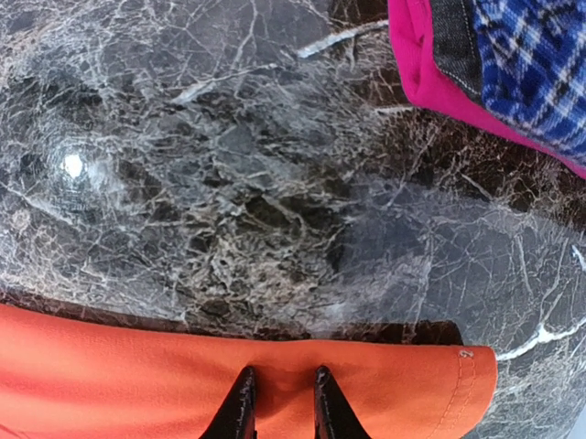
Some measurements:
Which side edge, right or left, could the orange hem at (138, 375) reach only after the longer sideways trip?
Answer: Right
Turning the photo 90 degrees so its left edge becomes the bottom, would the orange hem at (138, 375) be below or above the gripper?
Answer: Below
